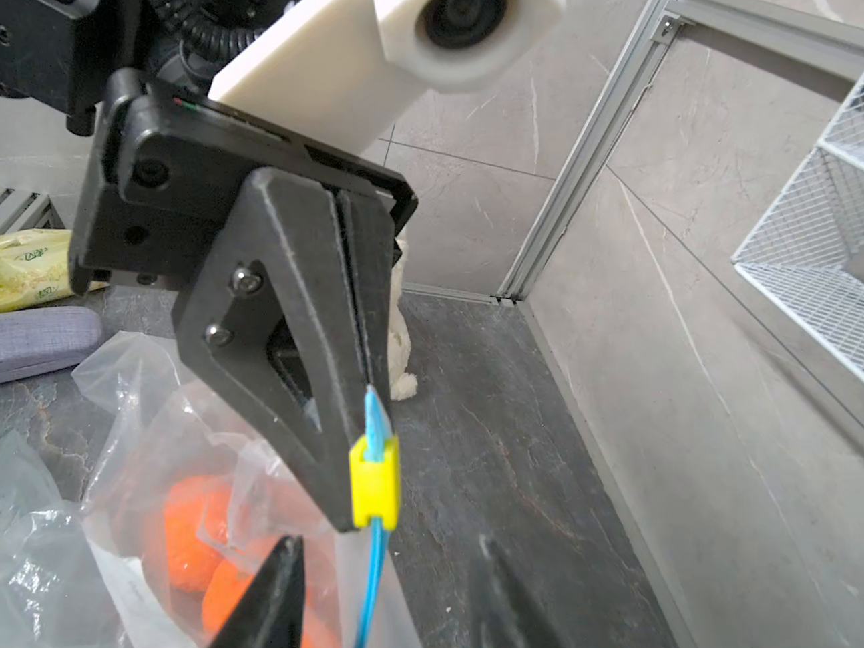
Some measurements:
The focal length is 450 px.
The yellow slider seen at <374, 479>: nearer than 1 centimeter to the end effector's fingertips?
no
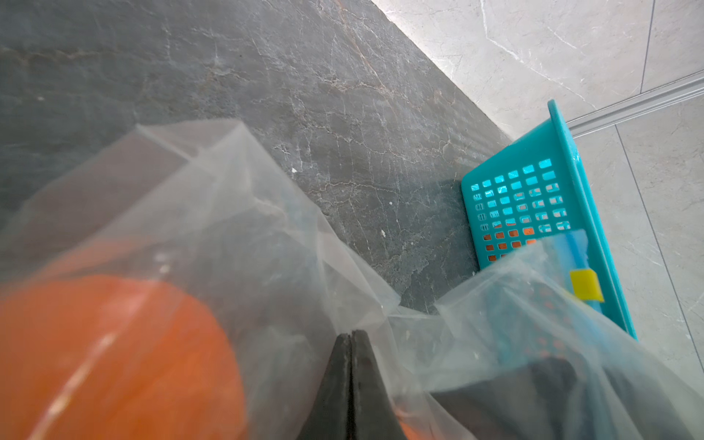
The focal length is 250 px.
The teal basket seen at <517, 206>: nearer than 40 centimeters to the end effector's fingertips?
yes
